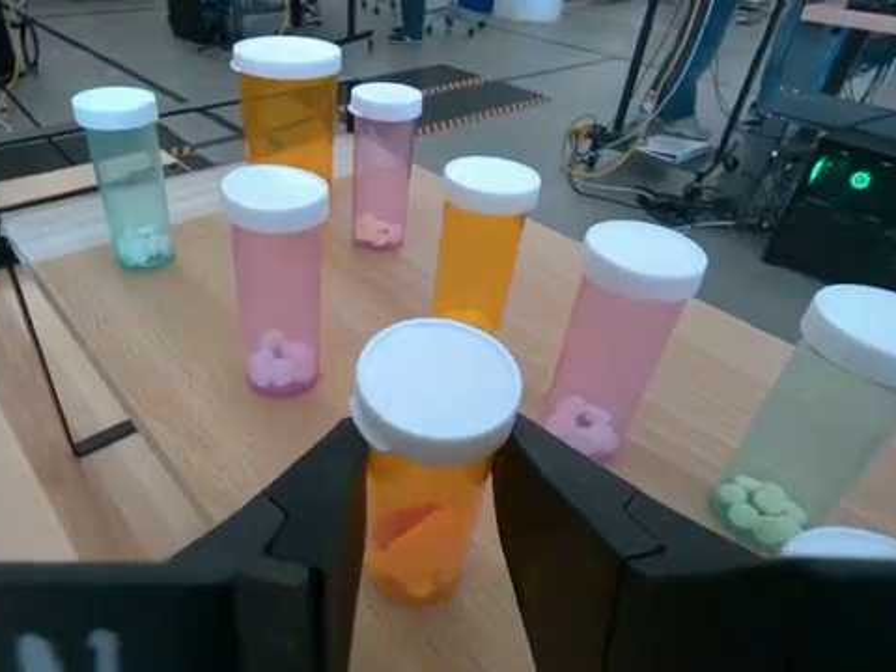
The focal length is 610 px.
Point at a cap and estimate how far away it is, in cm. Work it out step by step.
Position in the image: (643, 260)
Edges: (584, 246), (703, 276)
Size in pixels = sqrt((703 - 584)^2 + (276 - 246)^2) = 123 px
Real size: about 2.6 cm
Depth = focal length * real size / size in pixels = 610 * 2.6 / 123 = 12.9 cm
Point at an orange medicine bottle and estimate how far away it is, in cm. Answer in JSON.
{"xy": [434, 404], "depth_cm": 9.3}
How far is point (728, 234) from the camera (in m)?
2.496
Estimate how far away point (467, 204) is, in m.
0.164
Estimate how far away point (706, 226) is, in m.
2.565
